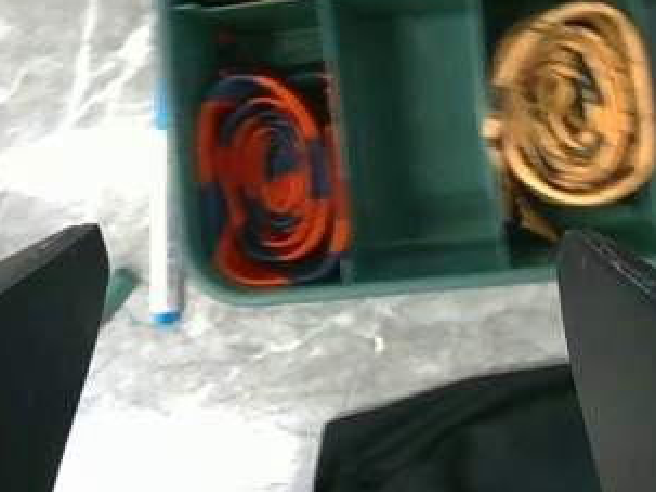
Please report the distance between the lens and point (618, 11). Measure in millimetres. About 323 mm
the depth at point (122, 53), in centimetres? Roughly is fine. About 42 cm
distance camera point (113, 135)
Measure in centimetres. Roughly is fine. About 42 cm
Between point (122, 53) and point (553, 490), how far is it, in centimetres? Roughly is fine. About 28 cm
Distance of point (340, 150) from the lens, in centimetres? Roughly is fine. About 34 cm
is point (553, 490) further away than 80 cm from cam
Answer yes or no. No
